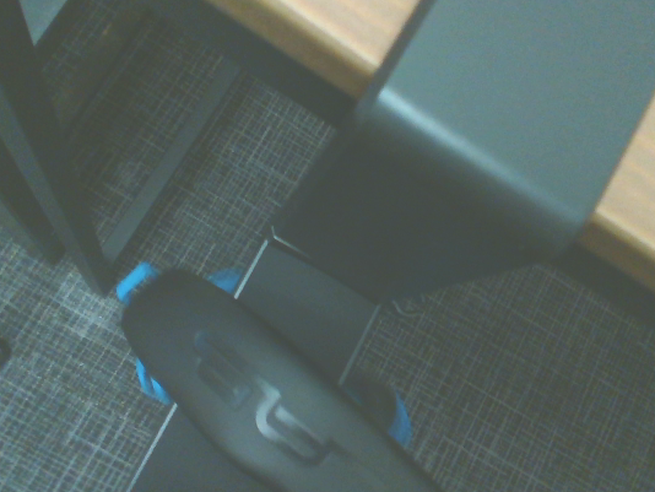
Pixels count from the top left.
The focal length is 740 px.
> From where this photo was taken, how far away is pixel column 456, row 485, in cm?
The camera is 89.5 centimetres from pixel column 456, row 485.
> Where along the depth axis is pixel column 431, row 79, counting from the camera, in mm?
Maybe 105 millimetres.
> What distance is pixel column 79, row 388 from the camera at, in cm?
About 82.1 centimetres.
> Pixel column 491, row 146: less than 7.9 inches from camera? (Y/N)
Y
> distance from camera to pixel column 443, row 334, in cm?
That's 93.1 centimetres.
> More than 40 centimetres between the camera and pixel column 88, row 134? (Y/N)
Y
